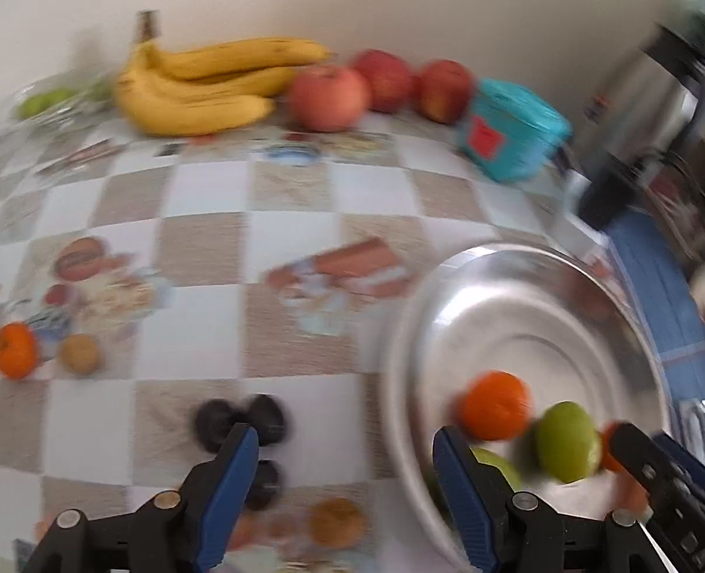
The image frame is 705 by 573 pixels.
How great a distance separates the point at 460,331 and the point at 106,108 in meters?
0.456

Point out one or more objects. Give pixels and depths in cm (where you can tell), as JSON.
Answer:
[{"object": "small brown fruit", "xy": [78, 355], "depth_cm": 15.7}, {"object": "brownish round fruit", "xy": [336, 520], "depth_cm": 13.5}, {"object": "small orange", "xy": [13, 349]}]

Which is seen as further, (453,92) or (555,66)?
(555,66)

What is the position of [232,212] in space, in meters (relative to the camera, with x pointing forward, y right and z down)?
(0.248, -0.087, -0.056)

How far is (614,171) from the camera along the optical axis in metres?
0.235

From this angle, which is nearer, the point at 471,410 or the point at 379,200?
the point at 471,410

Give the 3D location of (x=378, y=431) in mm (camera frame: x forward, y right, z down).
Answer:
(183, 14, 78)

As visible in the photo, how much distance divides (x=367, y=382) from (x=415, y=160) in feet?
0.720

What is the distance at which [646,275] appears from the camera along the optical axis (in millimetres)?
319

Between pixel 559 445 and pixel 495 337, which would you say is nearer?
pixel 559 445

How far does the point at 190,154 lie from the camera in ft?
0.917

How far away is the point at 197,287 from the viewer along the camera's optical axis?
0.695 ft

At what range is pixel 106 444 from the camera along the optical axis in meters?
0.150

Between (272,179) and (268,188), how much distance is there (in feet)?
0.040

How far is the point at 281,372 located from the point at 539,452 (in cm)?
16.1

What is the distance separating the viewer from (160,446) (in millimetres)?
157

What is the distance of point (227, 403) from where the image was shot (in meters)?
0.159

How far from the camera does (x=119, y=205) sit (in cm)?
23.9
